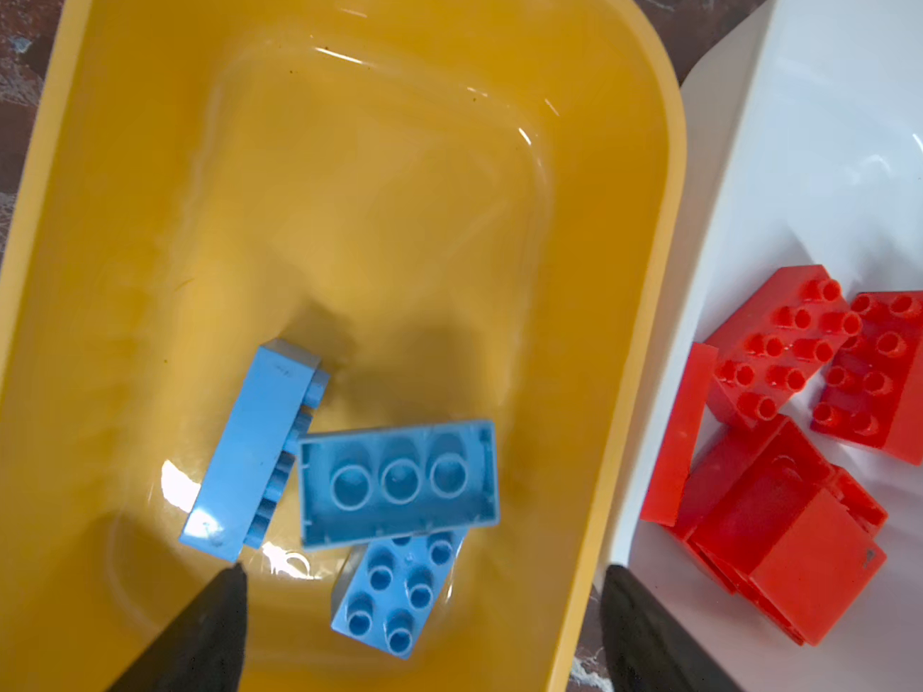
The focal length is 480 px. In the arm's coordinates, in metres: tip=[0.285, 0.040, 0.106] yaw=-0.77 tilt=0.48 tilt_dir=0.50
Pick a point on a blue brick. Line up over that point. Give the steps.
Blue brick: at (403, 481)
Spot straight below the gripper: (392, 504)
Error right in the image ≈ 0.004 m
Error up in the image ≈ 0.006 m
Image right, in the arm's axes = (cos(yaw), sin(yaw)) = (cos(-0.77), sin(-0.77)) = (0.718, -0.696)
Image up, in the arm's axes = (-sin(yaw), cos(yaw)) = (0.696, 0.718)
Move = error right · image right + error up · image up = 0.004 · (0.718, -0.696) + 0.006 · (0.696, 0.718) = (0.007, 0.002) m
Target = tip + move = (0.285, 0.040) + (0.007, 0.002) = (0.292, 0.042) m
Distance to move = √(0.007² + 0.002²) = 0.007 m
Lined up before moving (within 0.02 m)? 0.007 < 0.02, so yes
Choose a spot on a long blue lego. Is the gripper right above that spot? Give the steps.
Long blue lego: at (247, 475)
Spot straight below the gripper: (392, 504)
Error right in the image ≈ -0.044 m
Error up in the image ≈ 0.006 m
Image right, in the arm's axes = (cos(yaw), sin(yaw)) = (cos(-0.77), sin(-0.77)) = (0.718, -0.696)
Image up, in the arm's axes = (-sin(yaw), cos(yaw)) = (0.696, 0.718)
Move = error right · image right + error up · image up = -0.044 · (0.718, -0.696) + 0.006 · (0.696, 0.718) = (-0.027, 0.035) m
Target = tip + move = (0.285, 0.040) + (-0.027, 0.035) = (0.258, 0.075) m
Distance to move = √((-0.027)² + 0.035²) = 0.044 m
Lined up (within 0.02 m)? 0.044 ≥ 0.02, so no
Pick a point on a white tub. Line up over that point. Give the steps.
White tub: at (894, 108)
Spot straight below the gripper: (392, 504)
Error right in the image ≈ 0.222 m
Error up in the image ≈ 0.137 m
Image right, in the arm's axes = (cos(yaw), sin(yaw)) = (cos(-0.77), sin(-0.77)) = (0.718, -0.696)
Image up, in the arm's axes = (-sin(yaw), cos(yaw)) = (0.696, 0.718)
Move = error right · image right + error up · image up = 0.222 · (0.718, -0.696) + 0.137 · (0.696, 0.718) = (0.255, -0.056) m
Target = tip + move = (0.285, 0.040) + (0.255, -0.056) = (0.540, -0.016) m
Distance to move = √(0.255² + (-0.056)²) = 0.261 m
Lined up before moving (within 0.02 m)? 0.261 ≥ 0.02, so no
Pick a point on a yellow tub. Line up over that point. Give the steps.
Yellow tub: at (361, 129)
Spot straight below the gripper: (392, 504)
Error right in the image ≈ -0.007 m
Error up in the image ≈ 0.120 m
Image right, in the arm's axes = (cos(yaw), sin(yaw)) = (cos(-0.77), sin(-0.77)) = (0.718, -0.696)
Image up, in the arm's axes = (-sin(yaw), cos(yaw)) = (0.696, 0.718)
Move = error right · image right + error up · image up = -0.007 · (0.718, -0.696) + 0.120 · (0.696, 0.718) = (0.078, 0.091) m
Target = tip + move = (0.285, 0.040) + (0.078, 0.091) = (0.363, 0.131) m
Distance to move = √(0.078² + 0.091²) = 0.120 m
Lined up before moving (within 0.02 m)? 0.120 ≥ 0.02, so no
